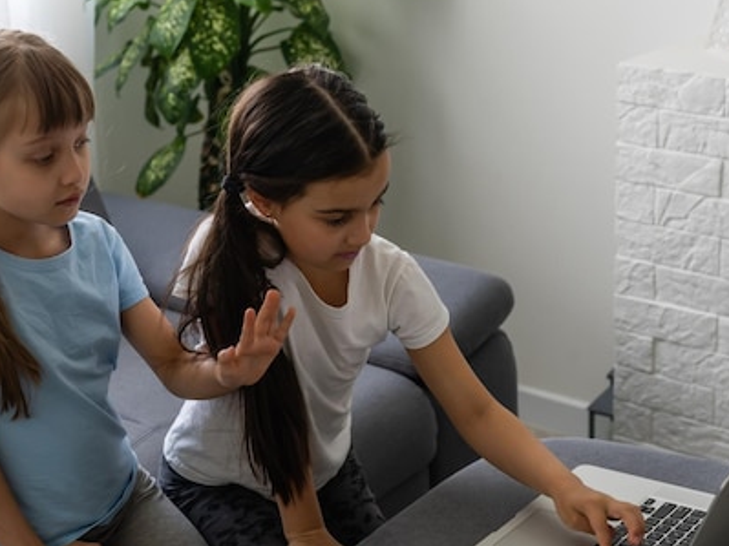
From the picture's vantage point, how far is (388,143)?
5.93 feet

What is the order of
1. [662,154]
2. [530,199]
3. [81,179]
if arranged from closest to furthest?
[81,179] < [662,154] < [530,199]

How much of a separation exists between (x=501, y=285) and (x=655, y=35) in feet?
2.02

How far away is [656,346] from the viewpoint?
2749 millimetres

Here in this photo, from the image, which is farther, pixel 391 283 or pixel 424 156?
pixel 424 156

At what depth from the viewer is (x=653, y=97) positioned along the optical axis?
102 inches

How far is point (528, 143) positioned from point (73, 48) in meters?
0.88

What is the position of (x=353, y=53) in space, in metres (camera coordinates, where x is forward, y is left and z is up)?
(3.25, 0.02, 0.45)

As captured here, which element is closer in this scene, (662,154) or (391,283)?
(391,283)

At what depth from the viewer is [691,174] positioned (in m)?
2.59

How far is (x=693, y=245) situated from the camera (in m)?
2.63

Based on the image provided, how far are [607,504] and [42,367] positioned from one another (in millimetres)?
633

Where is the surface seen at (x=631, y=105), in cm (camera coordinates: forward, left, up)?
(261, -44, 28)

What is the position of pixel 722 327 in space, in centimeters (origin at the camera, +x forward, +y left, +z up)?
(264, -60, -9)

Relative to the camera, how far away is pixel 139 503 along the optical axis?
1854 mm

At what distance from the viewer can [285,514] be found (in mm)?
1808

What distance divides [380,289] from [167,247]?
80cm

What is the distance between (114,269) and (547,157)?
136cm

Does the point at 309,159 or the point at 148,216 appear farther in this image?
the point at 148,216

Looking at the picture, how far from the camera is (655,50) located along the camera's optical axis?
275cm

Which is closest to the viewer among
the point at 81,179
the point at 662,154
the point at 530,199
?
the point at 81,179

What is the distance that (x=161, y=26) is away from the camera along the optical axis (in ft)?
9.25

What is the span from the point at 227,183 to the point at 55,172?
20 centimetres
